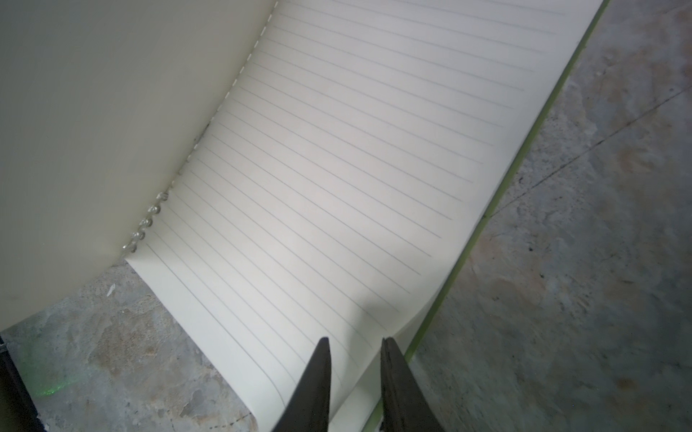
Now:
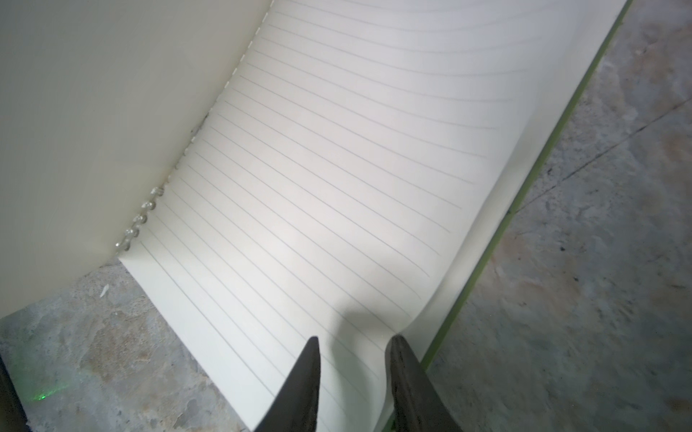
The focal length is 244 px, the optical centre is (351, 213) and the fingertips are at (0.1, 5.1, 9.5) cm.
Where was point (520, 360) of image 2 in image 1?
[493, 348]
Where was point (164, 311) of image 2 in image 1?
[170, 307]
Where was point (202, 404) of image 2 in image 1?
[206, 394]
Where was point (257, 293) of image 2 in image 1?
[258, 291]
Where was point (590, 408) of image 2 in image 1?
[551, 388]
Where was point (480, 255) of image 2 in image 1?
[459, 255]
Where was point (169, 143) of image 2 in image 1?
[173, 152]
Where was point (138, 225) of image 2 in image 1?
[143, 228]
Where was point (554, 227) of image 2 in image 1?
[524, 230]
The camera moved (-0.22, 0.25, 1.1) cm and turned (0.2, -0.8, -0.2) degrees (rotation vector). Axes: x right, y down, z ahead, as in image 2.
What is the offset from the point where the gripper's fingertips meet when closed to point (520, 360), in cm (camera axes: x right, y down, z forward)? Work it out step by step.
In image 1: (493, 348)
Lens distortion: small
Without the rotation = (493, 348) rotated by (-0.2, 0.8, 0.2) degrees = (497, 351)
Disparity in x = 497 − 520 = -23 px
Pixels from centre = 497 − 351 = 146 px
Depth = (focal length × move right − pixels from centre × move ahead) / disparity = (244 × (-0.22) − 146 × 1.1) / (-23) = (-53.68 − 160.6) / (-23) = -214.28 / (-23) = 9.3 cm
Right of the camera ≈ 6.5 cm
Down from the camera ≈ 5.3 cm
Offset = (right, down, depth) − fingertips = (6.5, 5.3, 9.3) − (0.1, 5.1, 9.5) = (6.4, 0.2, -0.2) cm
Would the fingertips close on that exact spot? no
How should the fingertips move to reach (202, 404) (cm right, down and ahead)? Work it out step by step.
In image 1: (206, 394)
Lens distortion: small, but non-square pixels can throw off triangulation
Depth by eye ≈ 12.8 cm
Right of the camera ≈ -7.9 cm
Down from the camera ≈ 9.4 cm
Offset = (right, down, depth) − fingertips = (-7.9, 9.4, 12.8) − (0.1, 5.1, 9.5) = (-8.0, 4.3, 3.3) cm
Would the fingertips close on that exact spot? no
